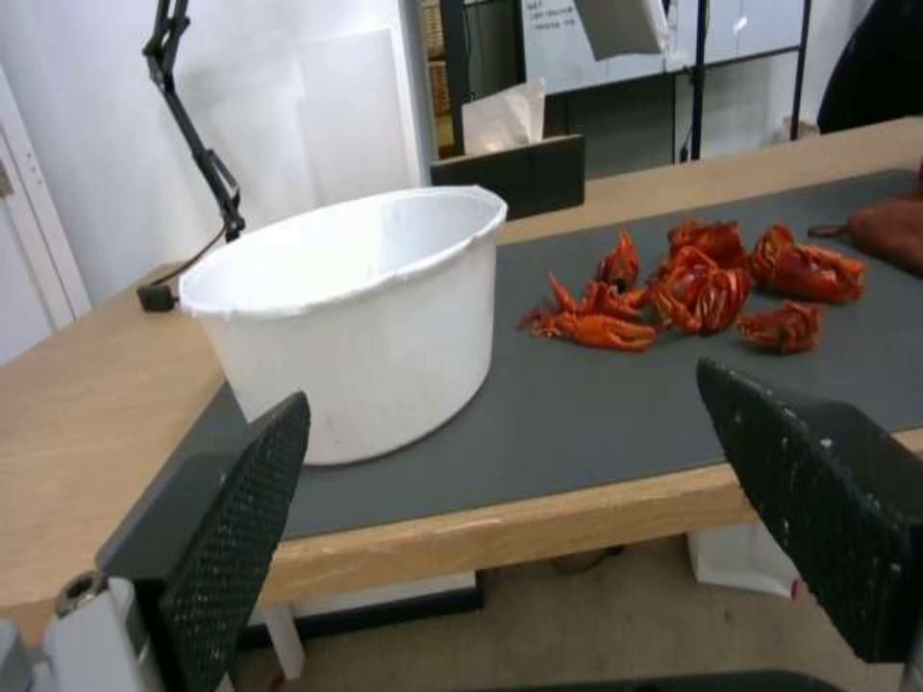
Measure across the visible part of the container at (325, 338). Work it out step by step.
True size ≈ 17.8 cm
Opposite edges: (225, 372), (493, 283)
Apparent size = √((493 − 225)² + (372 − 283)²) = 282 px
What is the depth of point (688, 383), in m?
0.320
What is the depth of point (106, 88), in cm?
77.8
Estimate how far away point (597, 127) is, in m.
2.425
